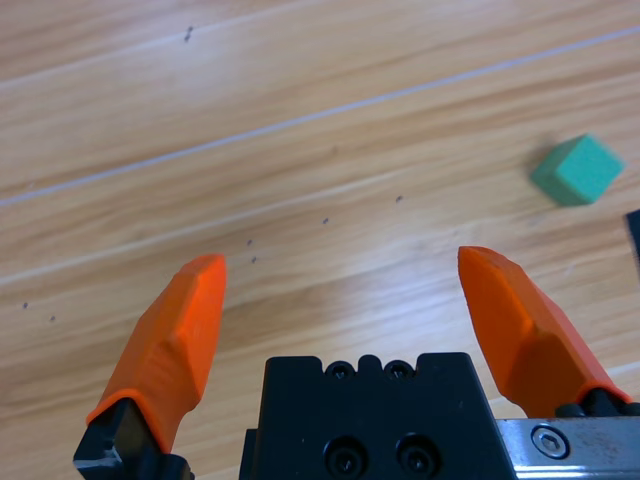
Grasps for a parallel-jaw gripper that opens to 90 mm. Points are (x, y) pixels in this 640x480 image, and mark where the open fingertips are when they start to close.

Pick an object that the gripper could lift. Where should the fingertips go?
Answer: [[523, 147], [611, 200]]

